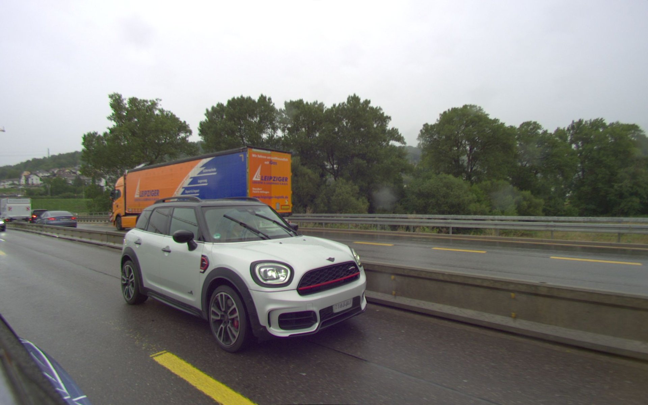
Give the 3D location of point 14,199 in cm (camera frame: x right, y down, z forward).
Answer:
(-3271, -23, 3611)

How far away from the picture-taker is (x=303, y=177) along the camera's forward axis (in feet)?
50.3

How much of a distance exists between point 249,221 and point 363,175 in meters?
71.2

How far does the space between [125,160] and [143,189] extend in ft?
177

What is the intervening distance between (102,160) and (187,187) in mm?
57901

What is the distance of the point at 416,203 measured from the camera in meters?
71.7

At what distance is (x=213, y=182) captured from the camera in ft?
51.4

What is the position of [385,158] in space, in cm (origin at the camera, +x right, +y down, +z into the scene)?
(1487, -919, 7466)

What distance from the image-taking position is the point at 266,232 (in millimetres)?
5339

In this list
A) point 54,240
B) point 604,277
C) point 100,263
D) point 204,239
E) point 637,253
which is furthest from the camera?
point 54,240

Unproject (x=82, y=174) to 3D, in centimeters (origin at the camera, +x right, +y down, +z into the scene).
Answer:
(-4465, -488, 6351)

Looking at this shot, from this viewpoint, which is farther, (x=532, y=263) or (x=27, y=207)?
(x=27, y=207)

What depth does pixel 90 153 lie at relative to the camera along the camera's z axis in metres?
63.7

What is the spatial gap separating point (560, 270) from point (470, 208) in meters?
58.4

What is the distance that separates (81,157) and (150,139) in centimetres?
1548

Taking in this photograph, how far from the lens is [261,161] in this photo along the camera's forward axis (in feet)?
44.3

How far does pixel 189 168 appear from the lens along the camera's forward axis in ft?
56.2

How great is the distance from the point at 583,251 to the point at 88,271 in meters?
15.9

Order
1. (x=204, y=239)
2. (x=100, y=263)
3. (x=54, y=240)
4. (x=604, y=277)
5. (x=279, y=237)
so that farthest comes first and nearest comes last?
(x=54, y=240)
(x=604, y=277)
(x=100, y=263)
(x=204, y=239)
(x=279, y=237)

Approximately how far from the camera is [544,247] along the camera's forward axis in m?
13.2

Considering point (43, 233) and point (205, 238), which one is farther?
point (43, 233)

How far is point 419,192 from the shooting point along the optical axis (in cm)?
7272

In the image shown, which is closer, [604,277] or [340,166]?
[604,277]
